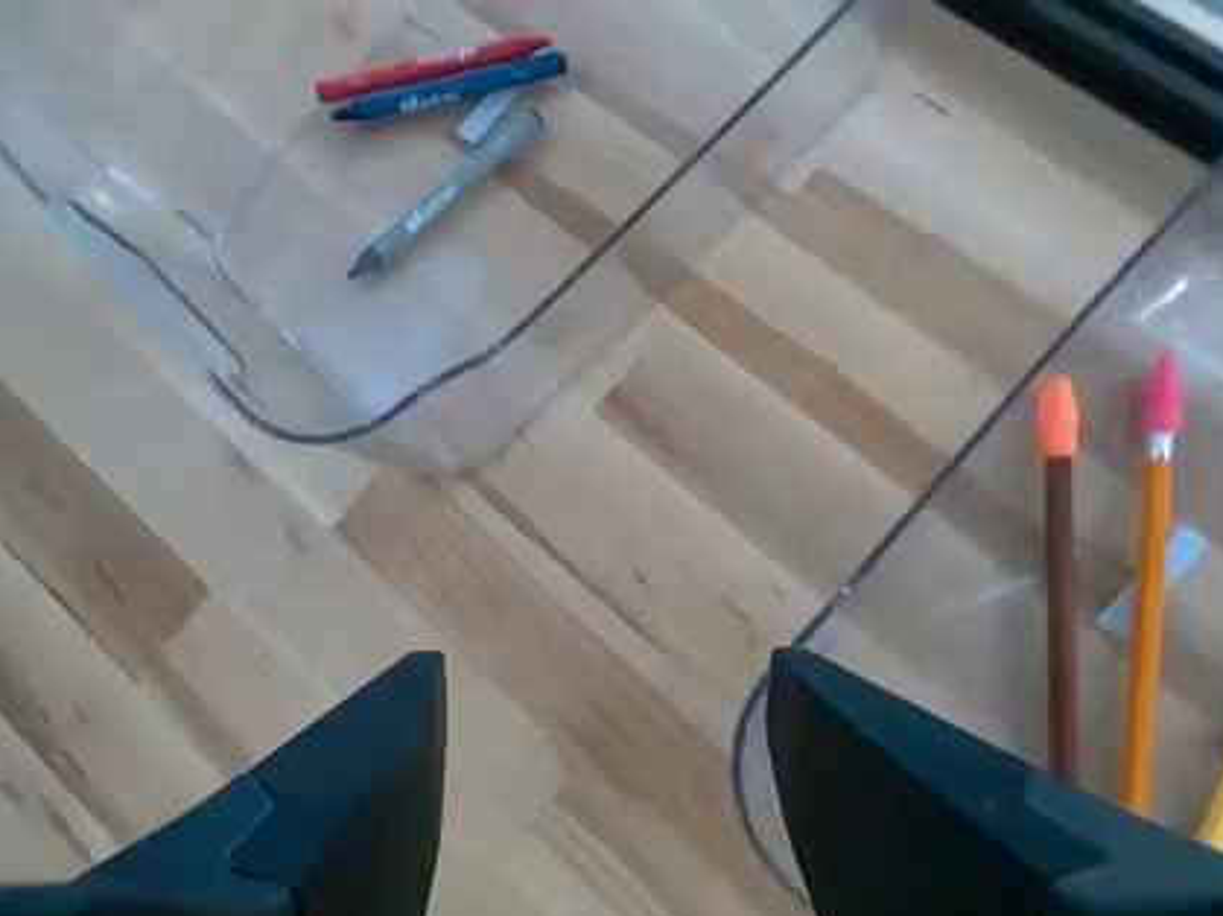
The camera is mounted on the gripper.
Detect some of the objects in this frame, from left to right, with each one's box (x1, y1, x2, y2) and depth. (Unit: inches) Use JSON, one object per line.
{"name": "red marker", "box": [315, 35, 552, 102], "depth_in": 13.6}
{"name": "blue marker", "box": [333, 50, 566, 123], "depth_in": 13.4}
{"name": "gray marker", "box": [347, 111, 543, 280], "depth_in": 13.6}
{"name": "brown pencil", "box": [1036, 373, 1080, 782], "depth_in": 11.5}
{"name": "orange pencil", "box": [1121, 350, 1185, 817], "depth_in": 11.2}

